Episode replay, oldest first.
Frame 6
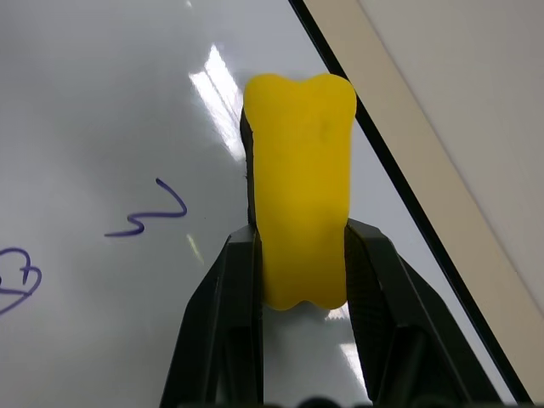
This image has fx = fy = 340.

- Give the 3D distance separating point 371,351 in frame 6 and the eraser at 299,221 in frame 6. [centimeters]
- 3.7 centimeters
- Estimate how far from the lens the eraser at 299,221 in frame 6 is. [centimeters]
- 9.3 centimeters
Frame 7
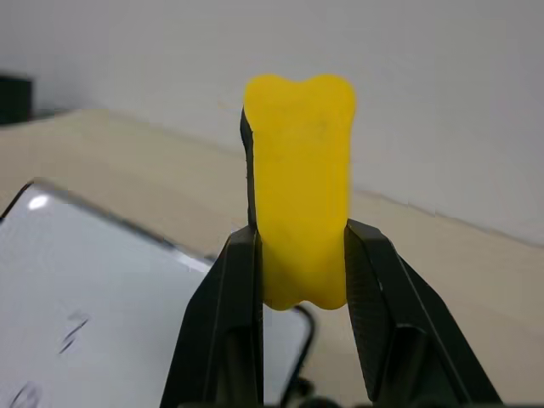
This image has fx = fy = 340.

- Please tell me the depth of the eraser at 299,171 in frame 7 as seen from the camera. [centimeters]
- 9.3 centimeters
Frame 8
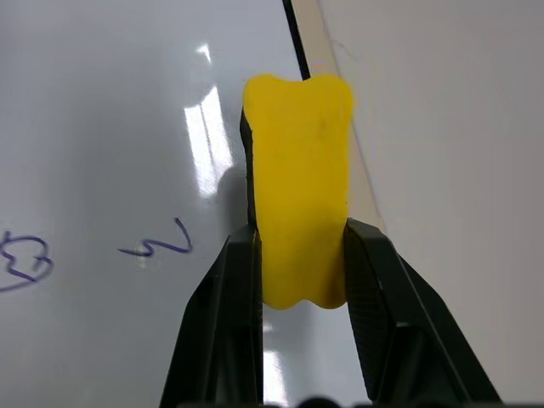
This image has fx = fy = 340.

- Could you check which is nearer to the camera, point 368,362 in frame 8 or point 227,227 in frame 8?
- point 368,362 in frame 8
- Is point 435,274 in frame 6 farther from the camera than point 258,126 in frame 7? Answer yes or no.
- yes
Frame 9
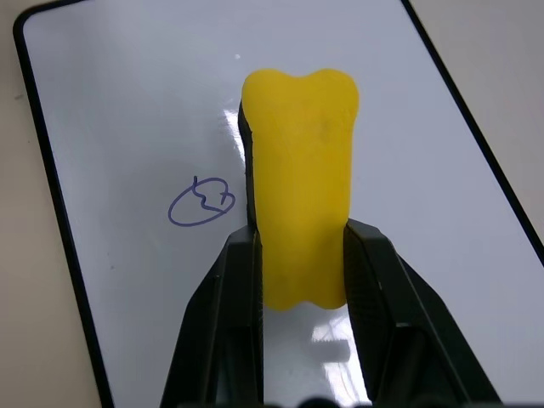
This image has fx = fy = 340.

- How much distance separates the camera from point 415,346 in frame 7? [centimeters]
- 6.3 centimeters
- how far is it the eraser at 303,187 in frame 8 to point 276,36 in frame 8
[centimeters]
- 10.9 centimeters
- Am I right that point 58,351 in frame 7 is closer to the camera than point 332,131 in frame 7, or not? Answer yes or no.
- no
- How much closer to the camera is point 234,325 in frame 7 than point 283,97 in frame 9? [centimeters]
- 2.8 centimeters
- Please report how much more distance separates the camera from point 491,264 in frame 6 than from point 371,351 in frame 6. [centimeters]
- 6.0 centimeters
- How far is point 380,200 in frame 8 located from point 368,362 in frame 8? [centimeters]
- 10.1 centimeters
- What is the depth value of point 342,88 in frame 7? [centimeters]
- 9.7 centimeters
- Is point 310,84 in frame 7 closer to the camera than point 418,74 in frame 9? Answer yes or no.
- yes
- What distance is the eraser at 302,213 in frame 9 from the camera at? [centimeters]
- 9.0 centimeters
